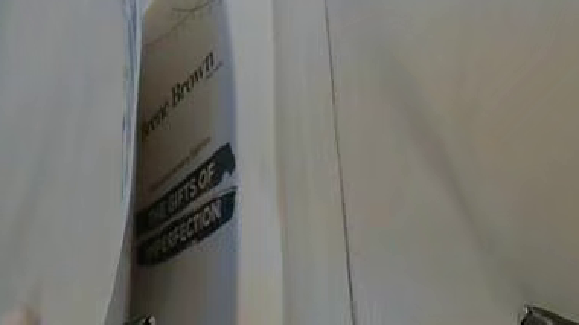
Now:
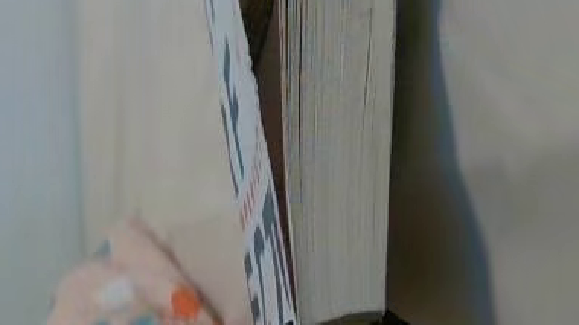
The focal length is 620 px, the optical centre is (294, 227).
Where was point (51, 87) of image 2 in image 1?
out of view
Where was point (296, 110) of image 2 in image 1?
moved
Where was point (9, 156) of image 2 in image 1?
out of view
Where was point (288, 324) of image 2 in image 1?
on the gripper
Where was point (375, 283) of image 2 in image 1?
moved
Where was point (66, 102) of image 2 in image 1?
out of view
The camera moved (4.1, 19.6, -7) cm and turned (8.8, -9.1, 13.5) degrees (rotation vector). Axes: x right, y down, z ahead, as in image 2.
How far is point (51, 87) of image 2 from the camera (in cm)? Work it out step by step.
Match in image 1: out of view, so can't triangulate
Depth ≈ 78.0 cm
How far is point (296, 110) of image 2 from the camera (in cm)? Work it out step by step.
Match in image 1: it moved, so can't triangulate
Depth ≈ 10.3 cm
